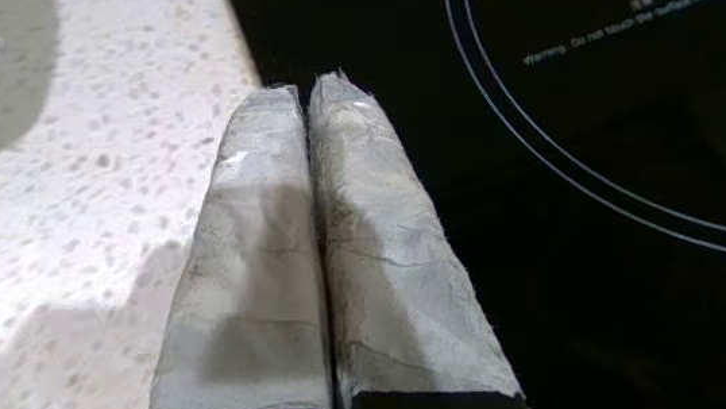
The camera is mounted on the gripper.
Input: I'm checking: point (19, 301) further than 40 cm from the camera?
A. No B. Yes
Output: A
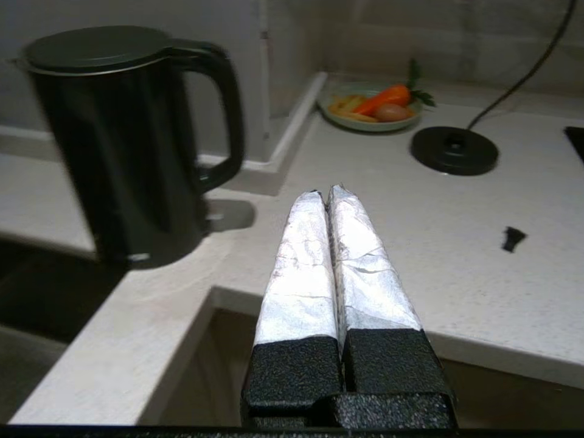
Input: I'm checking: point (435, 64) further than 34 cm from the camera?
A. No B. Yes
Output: B
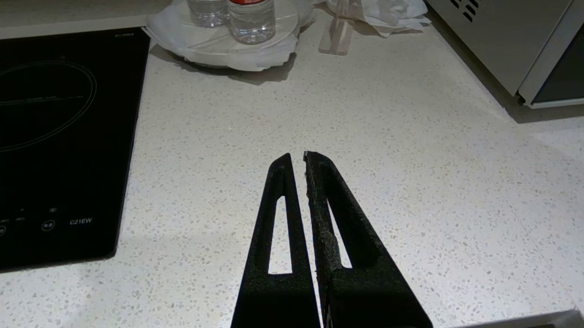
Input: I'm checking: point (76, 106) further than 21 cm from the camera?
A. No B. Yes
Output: B
